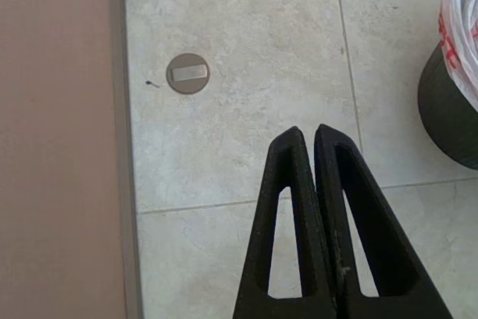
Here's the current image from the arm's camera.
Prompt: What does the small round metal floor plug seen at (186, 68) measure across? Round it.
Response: approx. 0.06 m

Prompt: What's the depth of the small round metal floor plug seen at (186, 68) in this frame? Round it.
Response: approx. 0.70 m

